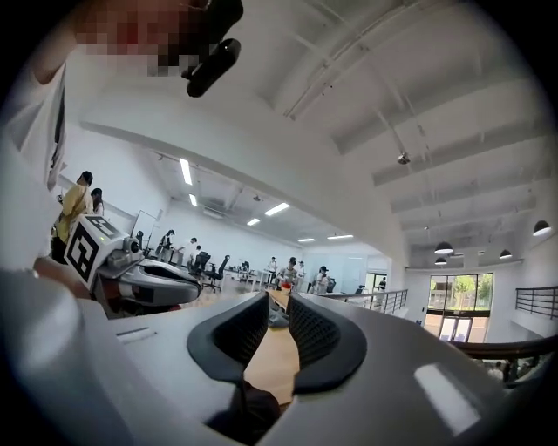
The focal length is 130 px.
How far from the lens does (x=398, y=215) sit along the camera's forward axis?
12.357ft

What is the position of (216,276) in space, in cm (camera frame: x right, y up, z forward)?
(-193.2, -157.7, 380.1)

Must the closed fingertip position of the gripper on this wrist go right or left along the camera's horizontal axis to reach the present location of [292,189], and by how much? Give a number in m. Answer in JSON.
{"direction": "right", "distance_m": 0.188}

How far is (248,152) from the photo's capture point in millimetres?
1372

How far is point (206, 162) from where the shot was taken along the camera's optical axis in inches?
47.26

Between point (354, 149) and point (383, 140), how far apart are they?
65.6cm

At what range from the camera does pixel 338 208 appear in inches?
83.32

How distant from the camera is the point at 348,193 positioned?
2.32 metres

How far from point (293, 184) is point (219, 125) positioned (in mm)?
1143

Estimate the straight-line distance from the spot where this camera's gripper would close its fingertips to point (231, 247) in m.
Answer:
6.04

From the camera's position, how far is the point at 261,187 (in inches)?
60.29

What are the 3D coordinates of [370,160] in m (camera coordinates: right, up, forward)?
(2.104, 1.495, 2.460)

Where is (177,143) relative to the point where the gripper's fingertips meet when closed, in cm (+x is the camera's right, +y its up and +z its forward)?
(-98.7, 87.6, 88.4)

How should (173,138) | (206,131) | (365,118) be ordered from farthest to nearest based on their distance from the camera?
(365,118), (206,131), (173,138)

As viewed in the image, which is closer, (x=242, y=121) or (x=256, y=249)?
(x=242, y=121)

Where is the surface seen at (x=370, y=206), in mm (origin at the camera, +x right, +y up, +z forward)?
(2228, 497, 2816)

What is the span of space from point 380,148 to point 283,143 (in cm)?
212.3

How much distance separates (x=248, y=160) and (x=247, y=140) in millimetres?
275

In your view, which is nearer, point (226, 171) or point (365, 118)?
point (226, 171)

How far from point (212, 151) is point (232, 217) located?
4726 millimetres

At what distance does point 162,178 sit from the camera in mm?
3931

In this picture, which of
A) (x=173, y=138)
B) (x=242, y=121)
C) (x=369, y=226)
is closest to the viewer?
(x=173, y=138)

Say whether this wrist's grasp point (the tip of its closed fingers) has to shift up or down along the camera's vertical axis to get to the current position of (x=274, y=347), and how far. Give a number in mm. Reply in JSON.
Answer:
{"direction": "down", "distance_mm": 796}

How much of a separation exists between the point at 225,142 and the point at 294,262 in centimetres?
268.2

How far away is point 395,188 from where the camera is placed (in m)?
2.91

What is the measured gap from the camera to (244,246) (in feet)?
19.22

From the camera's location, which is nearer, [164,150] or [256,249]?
[164,150]
